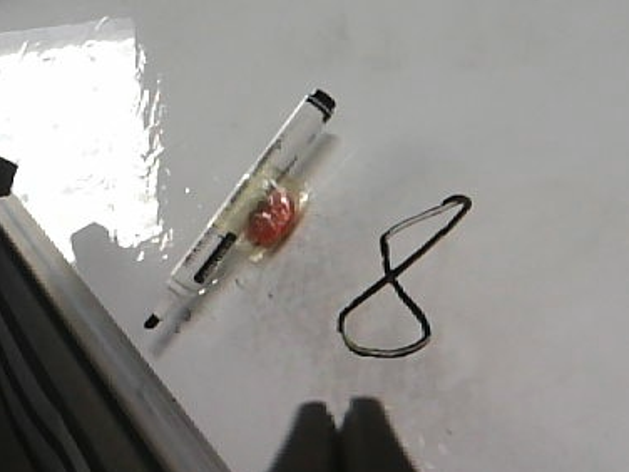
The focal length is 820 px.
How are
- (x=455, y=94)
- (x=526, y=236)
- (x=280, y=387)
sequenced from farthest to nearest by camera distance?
1. (x=455, y=94)
2. (x=280, y=387)
3. (x=526, y=236)

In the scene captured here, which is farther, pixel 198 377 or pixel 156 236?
pixel 156 236

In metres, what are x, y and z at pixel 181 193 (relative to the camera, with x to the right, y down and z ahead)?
(-0.075, -0.024, 0.462)

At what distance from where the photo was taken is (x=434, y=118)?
1.228ft

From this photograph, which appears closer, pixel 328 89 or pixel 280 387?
pixel 280 387

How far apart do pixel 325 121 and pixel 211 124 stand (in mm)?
107

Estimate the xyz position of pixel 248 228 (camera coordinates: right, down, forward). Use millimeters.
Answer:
(-31, -4, 390)

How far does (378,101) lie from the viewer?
0.403m

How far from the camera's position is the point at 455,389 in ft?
0.963

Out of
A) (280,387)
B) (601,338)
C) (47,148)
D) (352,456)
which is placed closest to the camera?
(352,456)

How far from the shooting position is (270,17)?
0.505 m

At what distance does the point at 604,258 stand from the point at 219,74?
293 mm

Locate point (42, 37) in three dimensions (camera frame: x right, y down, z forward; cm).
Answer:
(-23.1, -16.9, 70.7)

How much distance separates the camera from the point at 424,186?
1.166 feet

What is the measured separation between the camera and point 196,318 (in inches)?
15.65

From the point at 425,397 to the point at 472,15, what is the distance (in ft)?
0.638

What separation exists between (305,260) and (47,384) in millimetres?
235

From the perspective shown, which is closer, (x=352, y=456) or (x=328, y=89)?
(x=352, y=456)

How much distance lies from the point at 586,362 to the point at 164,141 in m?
0.313

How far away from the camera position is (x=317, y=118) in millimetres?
391

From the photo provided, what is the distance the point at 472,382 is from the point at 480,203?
0.078 meters

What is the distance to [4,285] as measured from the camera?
0.595 meters

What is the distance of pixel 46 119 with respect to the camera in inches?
24.30
